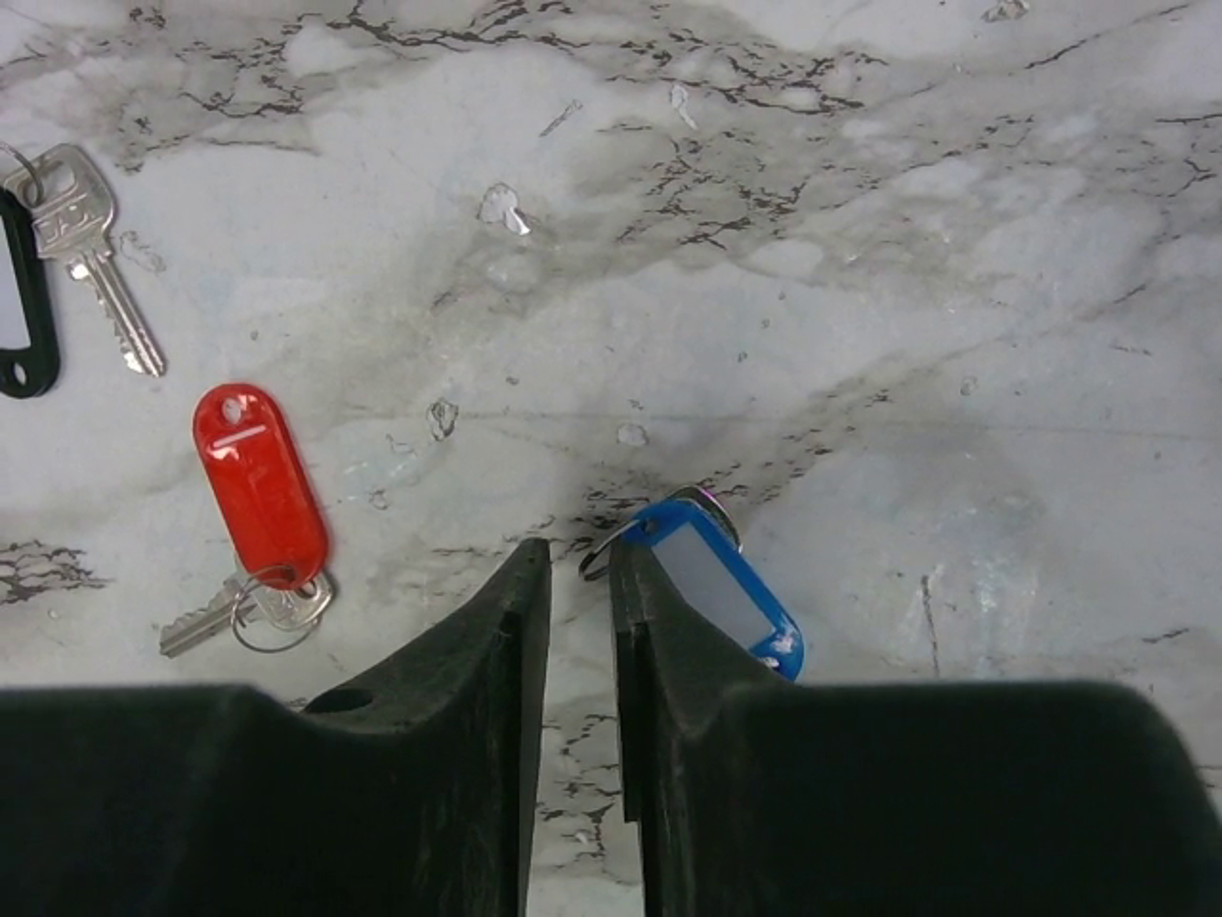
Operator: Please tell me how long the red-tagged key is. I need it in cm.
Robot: 4.8 centimeters.
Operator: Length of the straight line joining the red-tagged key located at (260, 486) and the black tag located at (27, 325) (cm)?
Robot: 6.6 centimeters.
